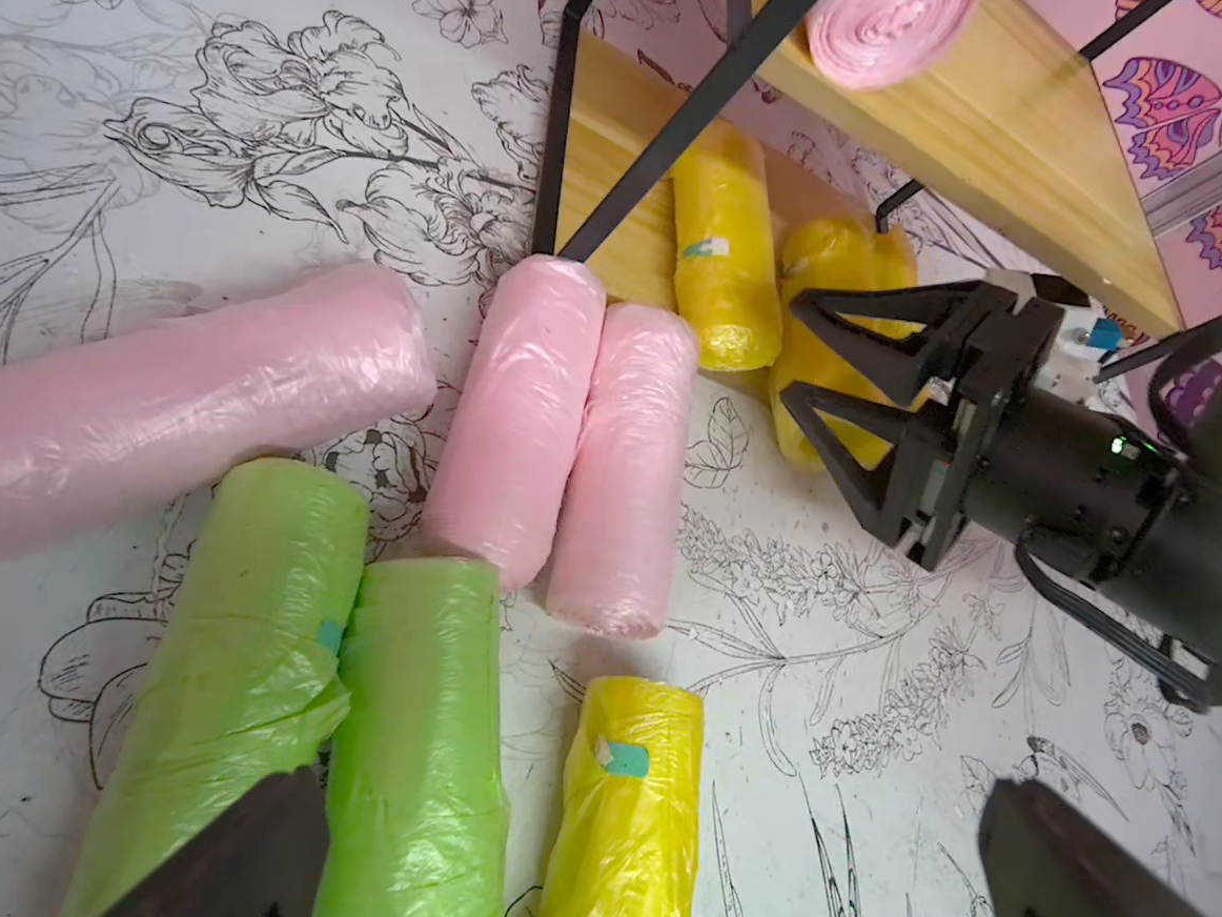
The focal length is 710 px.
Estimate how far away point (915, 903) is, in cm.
36.1
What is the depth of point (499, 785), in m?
0.232
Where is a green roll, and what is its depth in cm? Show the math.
Position in the image: (246, 698)
Edge pixels: (139, 694), (313, 759)
Span in pixels = sqrt((313 - 139)^2 + (759 - 694)^2) = 186 px
True span: about 4.9 cm
Distance from the camera = focal length * true span / span in pixels = 710 * 4.9 / 186 = 18.7 cm
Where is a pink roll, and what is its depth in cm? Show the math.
Position in the image: (64, 440)
Edge pixels: (153, 325), (204, 483)
Span in pixels = sqrt((204 - 153)^2 + (483 - 325)^2) = 166 px
True span: about 5.0 cm
Distance from the camera = focal length * true span / span in pixels = 710 * 5.0 / 166 = 21.4 cm
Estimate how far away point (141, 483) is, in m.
0.214
